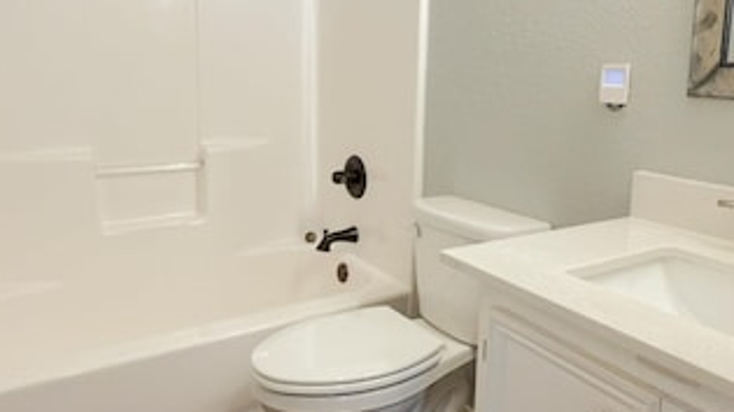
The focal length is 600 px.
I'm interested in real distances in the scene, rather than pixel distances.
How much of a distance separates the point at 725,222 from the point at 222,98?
6.16ft

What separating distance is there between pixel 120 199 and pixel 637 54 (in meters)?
1.88

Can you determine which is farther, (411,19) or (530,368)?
(411,19)

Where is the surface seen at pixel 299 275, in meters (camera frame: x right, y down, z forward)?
(-0.28, 0.29, 2.61)

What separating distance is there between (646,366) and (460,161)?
1.12 meters

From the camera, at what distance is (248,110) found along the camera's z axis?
2494mm

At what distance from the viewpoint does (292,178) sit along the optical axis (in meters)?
2.65

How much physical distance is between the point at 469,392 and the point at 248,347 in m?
0.68

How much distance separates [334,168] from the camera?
2.57 metres

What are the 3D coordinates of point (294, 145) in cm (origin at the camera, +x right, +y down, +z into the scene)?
(-31, -28, 263)

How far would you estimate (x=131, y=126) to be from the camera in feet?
7.48

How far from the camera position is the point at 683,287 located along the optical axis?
3.76 feet

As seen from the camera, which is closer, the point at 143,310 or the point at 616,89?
the point at 616,89

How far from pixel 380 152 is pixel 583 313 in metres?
1.42

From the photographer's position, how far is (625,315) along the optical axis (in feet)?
2.84

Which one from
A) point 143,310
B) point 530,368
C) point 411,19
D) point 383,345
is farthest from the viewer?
point 143,310

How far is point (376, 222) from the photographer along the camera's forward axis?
2.29 metres

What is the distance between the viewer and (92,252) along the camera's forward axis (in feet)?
7.50

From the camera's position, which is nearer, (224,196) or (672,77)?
(672,77)

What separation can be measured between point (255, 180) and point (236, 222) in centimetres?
19

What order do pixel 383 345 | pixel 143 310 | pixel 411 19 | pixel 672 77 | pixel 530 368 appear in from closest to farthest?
1. pixel 530 368
2. pixel 672 77
3. pixel 383 345
4. pixel 411 19
5. pixel 143 310

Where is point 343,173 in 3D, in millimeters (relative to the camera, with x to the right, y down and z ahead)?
(-86, -139, 2394)

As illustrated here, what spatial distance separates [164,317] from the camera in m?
2.42
